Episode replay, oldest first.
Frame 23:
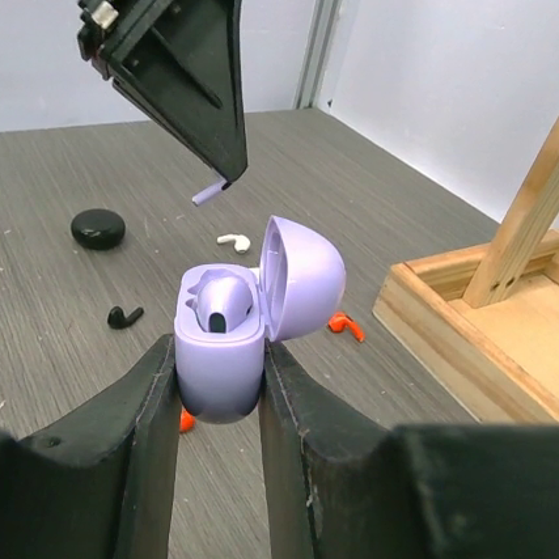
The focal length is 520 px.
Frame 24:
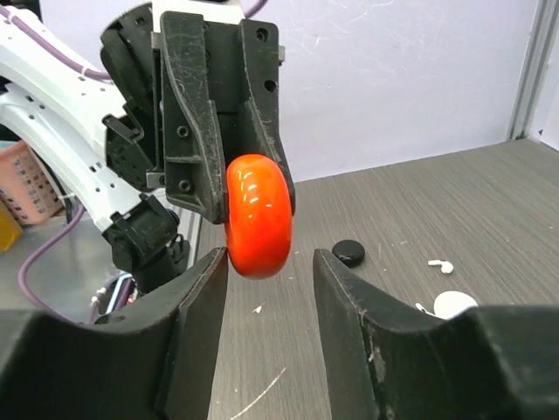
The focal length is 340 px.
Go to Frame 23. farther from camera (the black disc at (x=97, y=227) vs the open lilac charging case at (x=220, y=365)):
The black disc
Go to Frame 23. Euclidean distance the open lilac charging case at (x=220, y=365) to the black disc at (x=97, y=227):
37.8 cm
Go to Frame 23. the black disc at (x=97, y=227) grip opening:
4.7 cm
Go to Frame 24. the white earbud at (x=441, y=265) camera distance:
47.8 cm
